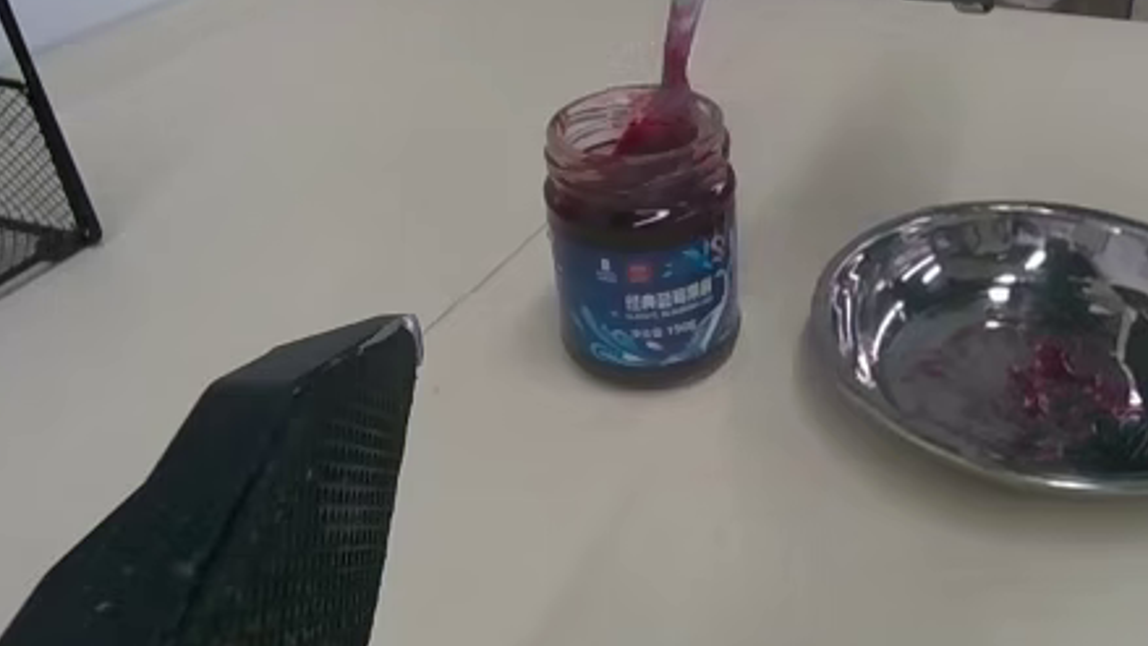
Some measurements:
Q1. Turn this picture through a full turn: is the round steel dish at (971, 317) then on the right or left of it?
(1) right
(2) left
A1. 1

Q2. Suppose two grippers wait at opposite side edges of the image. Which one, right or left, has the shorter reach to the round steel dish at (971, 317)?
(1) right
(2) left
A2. 1

